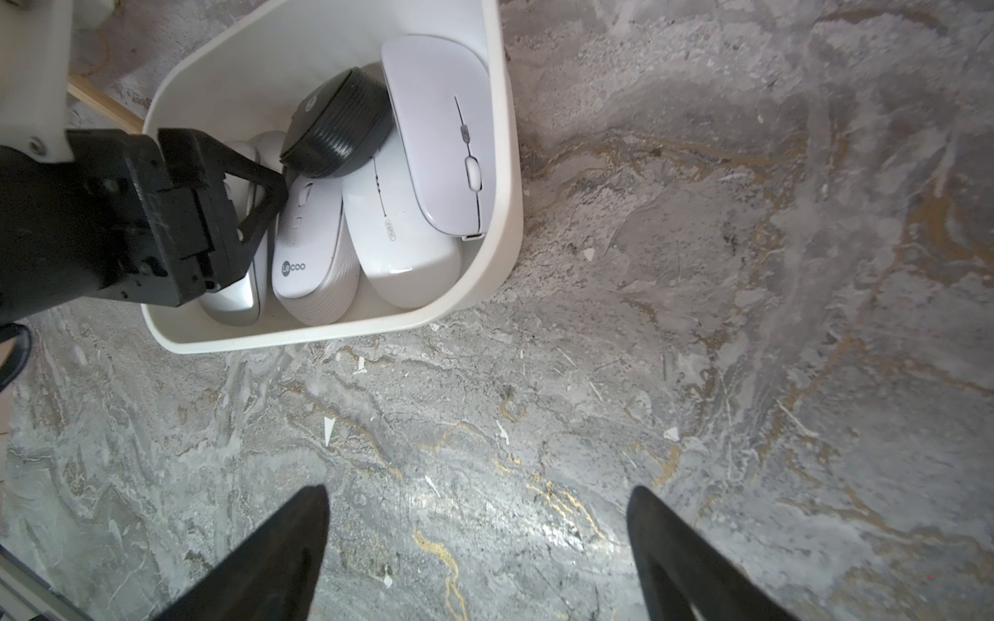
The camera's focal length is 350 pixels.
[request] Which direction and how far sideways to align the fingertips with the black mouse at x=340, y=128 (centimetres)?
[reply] 7.0 centimeters to the left
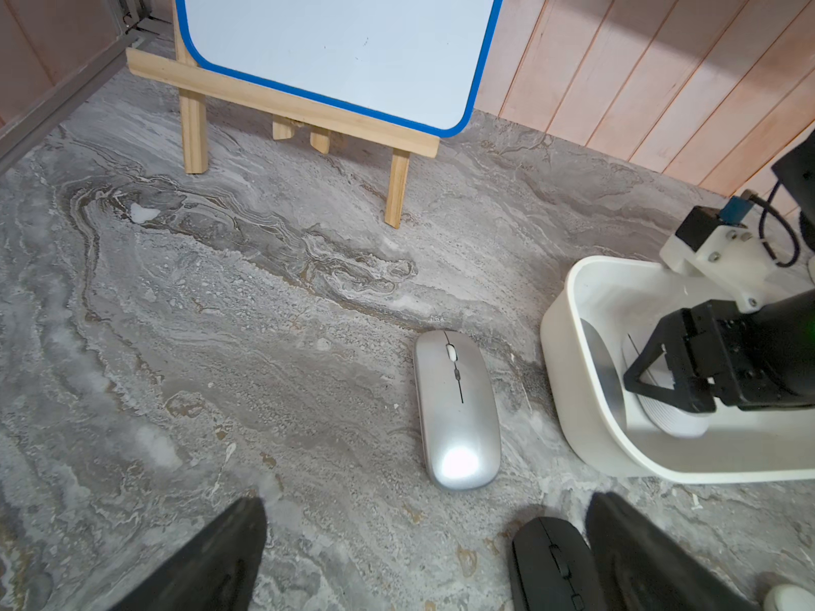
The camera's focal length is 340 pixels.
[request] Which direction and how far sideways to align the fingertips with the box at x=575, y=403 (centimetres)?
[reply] 10.6 centimeters to the right
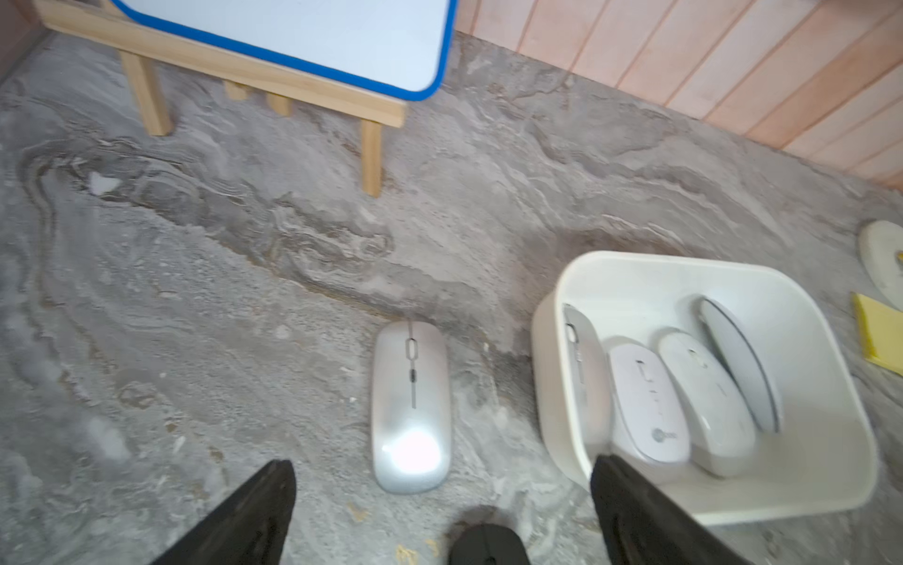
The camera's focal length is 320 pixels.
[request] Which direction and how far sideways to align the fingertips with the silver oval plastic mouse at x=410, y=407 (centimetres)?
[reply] 2.2 centimeters to the left
